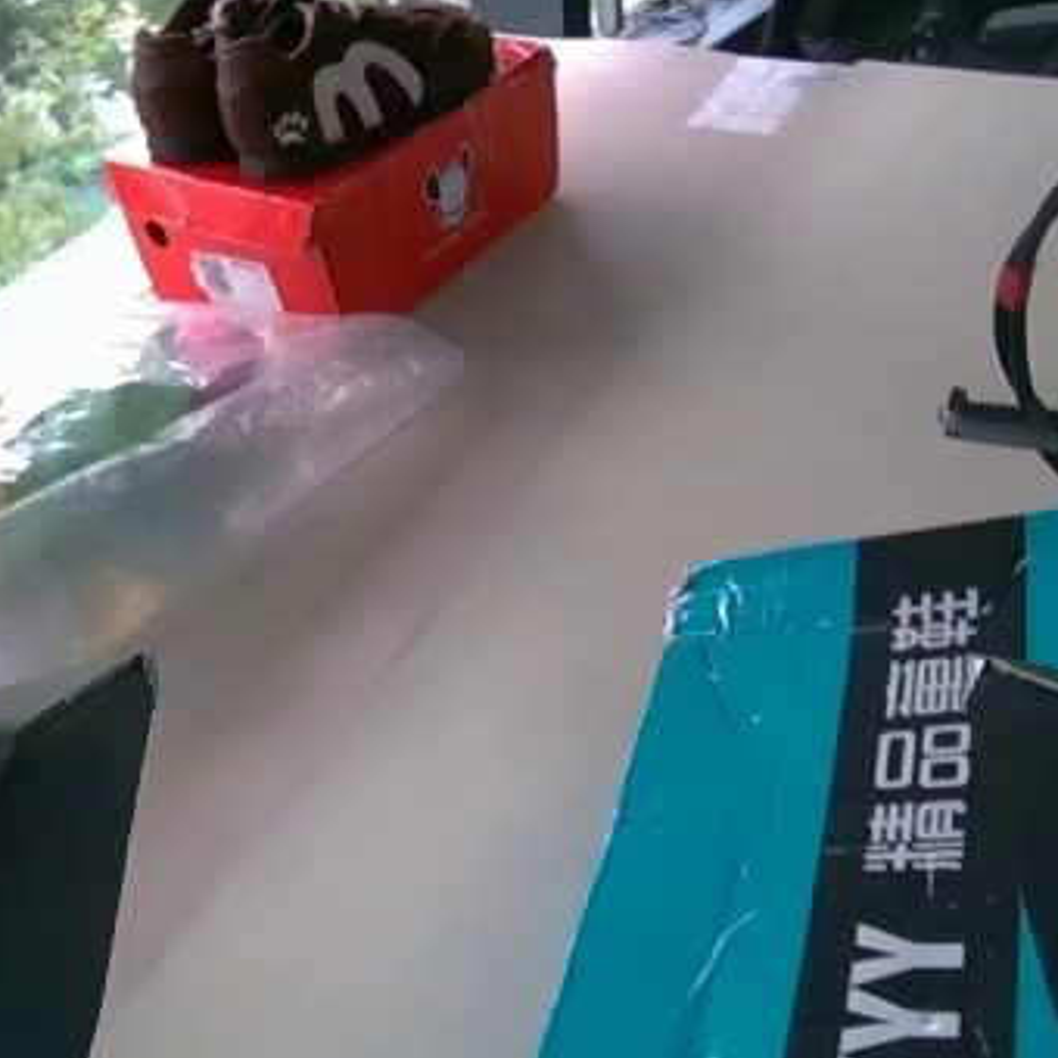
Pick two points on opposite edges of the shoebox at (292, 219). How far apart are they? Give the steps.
Actual size ≈ 23.5 cm
Edge pixels: (144, 260), (555, 148)
Size in pixels = √((555 − 144)² + (260 − 148)²) = 426 px
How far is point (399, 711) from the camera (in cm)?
45.3
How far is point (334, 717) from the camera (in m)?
0.46
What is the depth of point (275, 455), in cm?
54.4
